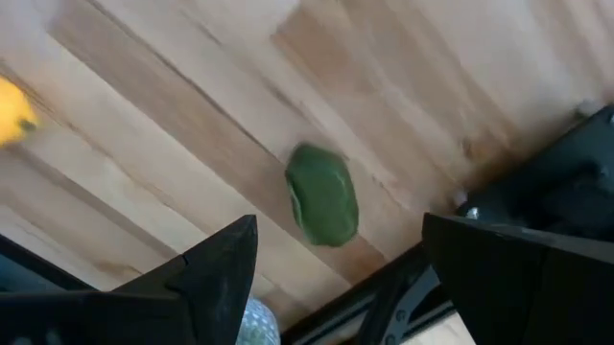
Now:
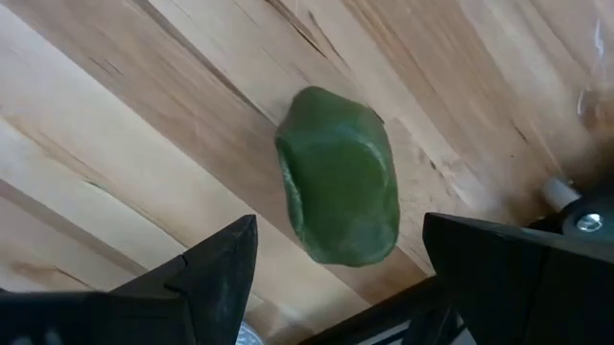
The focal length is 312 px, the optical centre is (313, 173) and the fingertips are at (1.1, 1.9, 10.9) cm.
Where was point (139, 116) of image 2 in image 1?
[193, 155]
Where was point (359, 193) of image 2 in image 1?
[332, 199]
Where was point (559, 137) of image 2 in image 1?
[454, 166]
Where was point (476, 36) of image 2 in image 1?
[397, 113]
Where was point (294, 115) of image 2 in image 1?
[295, 158]
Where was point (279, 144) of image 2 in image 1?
[287, 174]
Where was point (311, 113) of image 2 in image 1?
[306, 158]
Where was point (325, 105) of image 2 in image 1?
[314, 154]
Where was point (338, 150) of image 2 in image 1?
[320, 179]
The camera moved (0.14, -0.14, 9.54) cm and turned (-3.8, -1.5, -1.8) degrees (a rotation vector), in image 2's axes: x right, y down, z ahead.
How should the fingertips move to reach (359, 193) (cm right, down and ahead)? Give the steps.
In image 1: (332, 199)
Lens distortion: small
Corrected for the turn = (332, 199) rotated by (3.8, 1.5, 1.8) degrees = (340, 179)
Parallax in x = 340 - 359 = -19 px
Pixels from centre = 340 - 313 = 27 px
Depth = (focal length * move right - pixels from centre * move ahead) / parallax = (312 * 0.14 - 27 * 9.54) / (-19) = (43.68 - 257.58) / (-19) = -213.9 / (-19) = 11.3 cm
Right of the camera = (x - centre x) * depth / focal length = (359 - 313) * 11.3 / 312 = 1.7 cm
Down from the camera = (y - centre y) * depth / focal length = (193 - 173) * 11.3 / 312 = 0.7 cm
Offset = (right, down, depth) - fingertips = (1.7, 0.7, 11.3) - (1.1, 1.9, 10.9) = (0.6, -1.2, 0.4) cm
Would closing now pinch that exact spot? maybe
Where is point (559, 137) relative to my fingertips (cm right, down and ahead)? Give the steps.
In image 1: (454, 166)
Lens distortion: small
Corrected for the turn = (454, 166) rotated by (3.8, 1.5, 1.8) degrees = (465, 150)
Parallax in x = 465 - 559 = -94 px
Pixels from centre = 465 - 313 = 152 px
Depth = (focal length * move right - pixels from centre * move ahead) / parallax = (312 * 0.14 - 152 * 9.54) / (-94) = (43.68 - 1450.08) / (-94) = -1406.4 / (-94) = 15.0 cm
Right of the camera ≈ 12.0 cm
Down from the camera ≈ -1.8 cm
Offset = (right, down, depth) - fingertips = (12.0, -1.8, 15.0) - (1.1, 1.9, 10.9) = (10.9, -3.7, 4.1) cm
Would closing now pinch that exact spot? no
